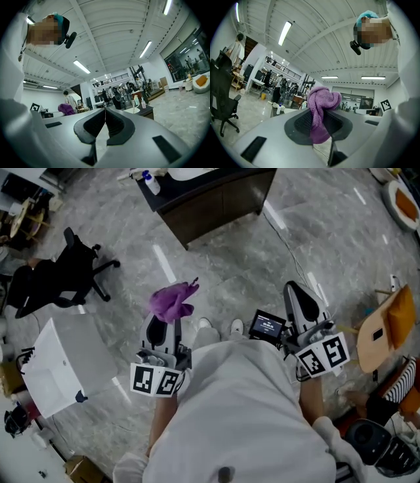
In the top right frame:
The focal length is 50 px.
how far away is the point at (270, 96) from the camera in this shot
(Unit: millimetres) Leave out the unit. 2228
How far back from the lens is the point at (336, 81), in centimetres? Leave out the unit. 425.7
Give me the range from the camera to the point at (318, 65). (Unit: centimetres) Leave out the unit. 289.5
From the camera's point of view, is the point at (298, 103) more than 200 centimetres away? Yes.
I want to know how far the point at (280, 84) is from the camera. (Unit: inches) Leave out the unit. 80.1
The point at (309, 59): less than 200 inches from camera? Yes.
